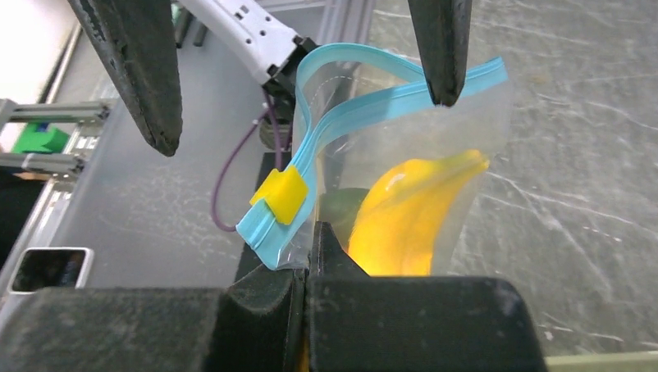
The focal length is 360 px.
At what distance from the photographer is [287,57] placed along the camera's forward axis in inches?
15.91

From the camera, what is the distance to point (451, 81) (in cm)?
9.0

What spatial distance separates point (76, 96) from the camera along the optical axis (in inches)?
83.08

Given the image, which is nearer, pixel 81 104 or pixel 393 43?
pixel 393 43

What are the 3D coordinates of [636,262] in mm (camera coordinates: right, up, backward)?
(317, -79, -362)

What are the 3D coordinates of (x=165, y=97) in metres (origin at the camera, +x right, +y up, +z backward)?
(-0.044, 0.024, -0.095)

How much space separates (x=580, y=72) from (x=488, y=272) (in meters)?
0.296

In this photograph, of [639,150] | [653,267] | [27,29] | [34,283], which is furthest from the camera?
[27,29]

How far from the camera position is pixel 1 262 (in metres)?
0.765

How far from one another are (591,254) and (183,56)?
0.744 metres

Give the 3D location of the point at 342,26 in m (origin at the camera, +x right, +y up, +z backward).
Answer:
(0.024, 0.279, -0.620)

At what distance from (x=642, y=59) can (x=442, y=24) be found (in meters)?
0.530

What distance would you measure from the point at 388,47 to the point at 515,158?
10.62 inches

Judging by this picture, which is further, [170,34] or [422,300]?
[170,34]

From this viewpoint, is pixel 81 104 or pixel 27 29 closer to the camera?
pixel 81 104

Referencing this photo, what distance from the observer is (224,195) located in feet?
1.786

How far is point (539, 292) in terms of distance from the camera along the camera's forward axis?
0.376 metres

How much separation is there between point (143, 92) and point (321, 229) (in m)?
0.071

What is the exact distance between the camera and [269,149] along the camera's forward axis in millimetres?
555

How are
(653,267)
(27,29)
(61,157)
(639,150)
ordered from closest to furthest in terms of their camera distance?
(653,267) < (639,150) < (61,157) < (27,29)

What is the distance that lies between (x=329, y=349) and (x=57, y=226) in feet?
2.523

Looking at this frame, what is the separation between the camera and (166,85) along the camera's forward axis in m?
0.097

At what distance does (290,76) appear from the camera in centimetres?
40.9
